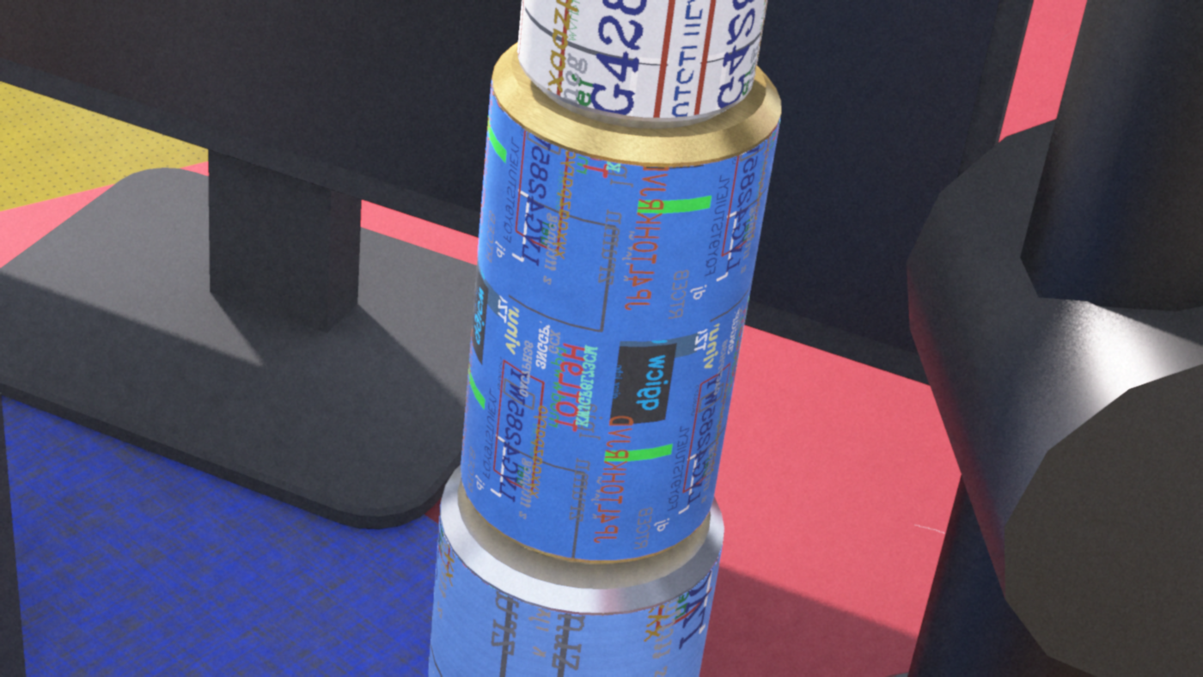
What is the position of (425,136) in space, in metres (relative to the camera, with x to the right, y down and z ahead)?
(-0.063, -0.073, 0.712)

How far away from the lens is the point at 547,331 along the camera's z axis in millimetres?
452

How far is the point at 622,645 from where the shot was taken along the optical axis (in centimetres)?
49.3

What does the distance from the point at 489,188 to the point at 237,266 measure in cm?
36.3

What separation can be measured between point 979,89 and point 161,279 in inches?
14.23

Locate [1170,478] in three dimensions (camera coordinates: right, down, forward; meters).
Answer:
(0.127, 0.031, 0.440)

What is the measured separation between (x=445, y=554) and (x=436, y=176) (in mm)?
243

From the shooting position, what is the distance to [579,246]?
0.44 meters

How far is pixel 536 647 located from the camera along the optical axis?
49.3 centimetres

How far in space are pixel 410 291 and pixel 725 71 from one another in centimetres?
41.9

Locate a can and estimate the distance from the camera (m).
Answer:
(608, 319), 0.446 m

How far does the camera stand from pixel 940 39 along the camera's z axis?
2.010 ft

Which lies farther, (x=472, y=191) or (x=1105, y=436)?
(x=472, y=191)

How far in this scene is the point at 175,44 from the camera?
73.8 centimetres

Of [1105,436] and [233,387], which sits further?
[233,387]

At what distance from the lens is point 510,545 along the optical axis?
495 millimetres

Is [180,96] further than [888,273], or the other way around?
[180,96]

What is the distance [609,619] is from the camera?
19.15 inches
